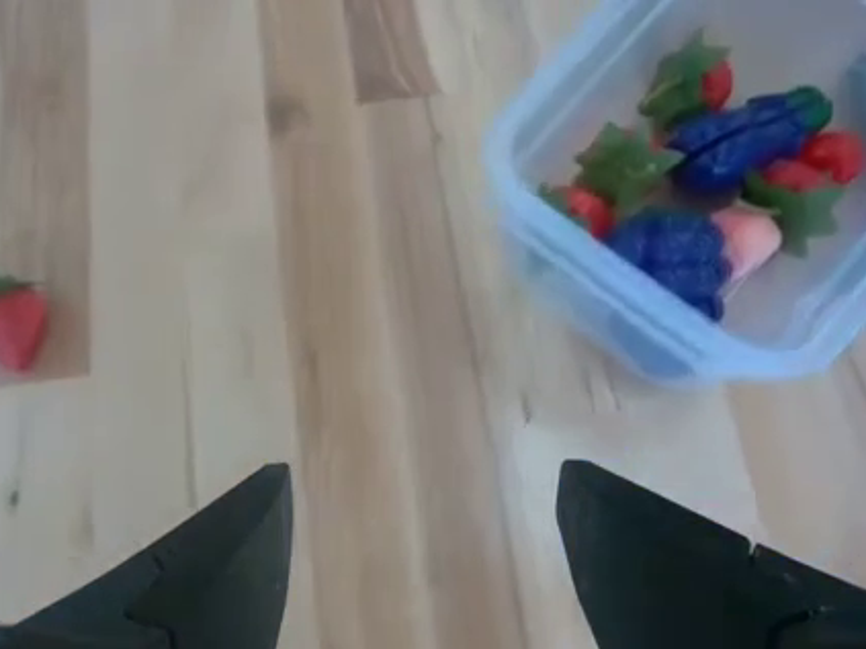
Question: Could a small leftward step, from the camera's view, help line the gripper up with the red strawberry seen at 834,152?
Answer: no

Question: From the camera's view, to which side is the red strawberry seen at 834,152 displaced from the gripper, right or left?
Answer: right

